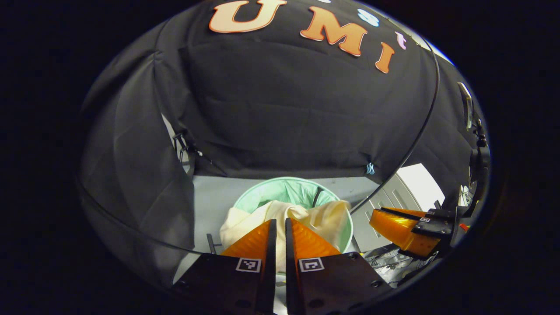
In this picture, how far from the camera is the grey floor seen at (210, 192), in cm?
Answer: Approximately 83.0 cm.
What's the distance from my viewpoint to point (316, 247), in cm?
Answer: Approximately 8.1 cm.
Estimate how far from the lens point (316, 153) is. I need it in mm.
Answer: Approximately 906 mm.
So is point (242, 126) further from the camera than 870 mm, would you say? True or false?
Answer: False.
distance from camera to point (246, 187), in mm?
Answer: Approximately 915 mm.
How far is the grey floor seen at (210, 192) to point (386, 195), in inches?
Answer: Approximately 40.9 in.
